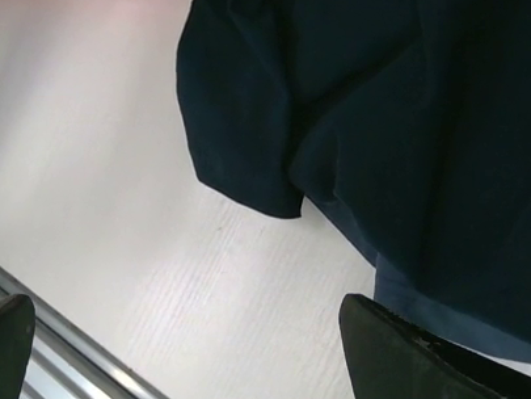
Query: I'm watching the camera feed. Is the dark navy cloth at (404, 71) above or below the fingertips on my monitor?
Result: The dark navy cloth at (404, 71) appears above the fingertips in the image.
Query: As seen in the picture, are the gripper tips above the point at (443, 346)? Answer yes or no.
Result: Yes.
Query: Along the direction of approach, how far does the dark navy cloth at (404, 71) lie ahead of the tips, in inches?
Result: I'd say 4.7 in.
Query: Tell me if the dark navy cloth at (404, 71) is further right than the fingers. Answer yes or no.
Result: yes
